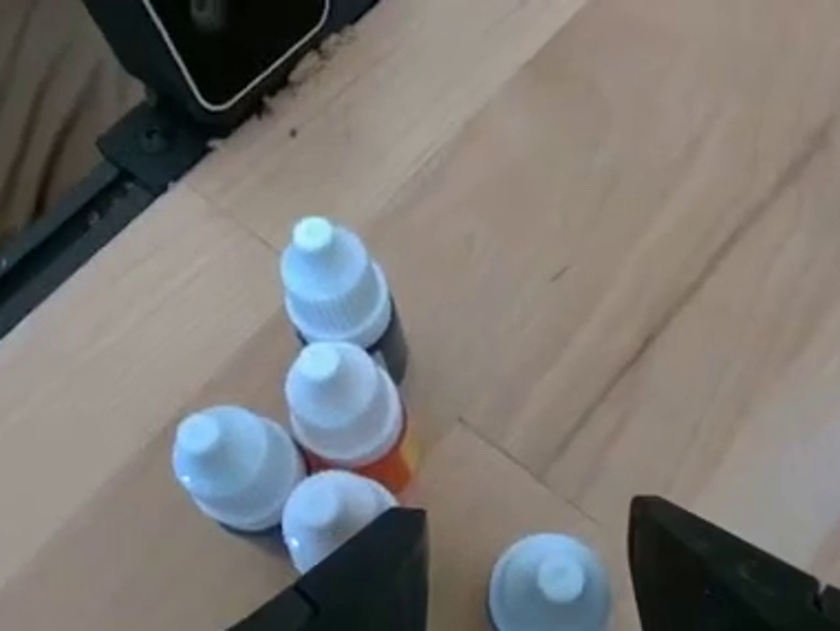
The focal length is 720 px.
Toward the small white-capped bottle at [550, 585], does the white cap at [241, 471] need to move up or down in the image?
down
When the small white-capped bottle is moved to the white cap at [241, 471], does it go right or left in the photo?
left
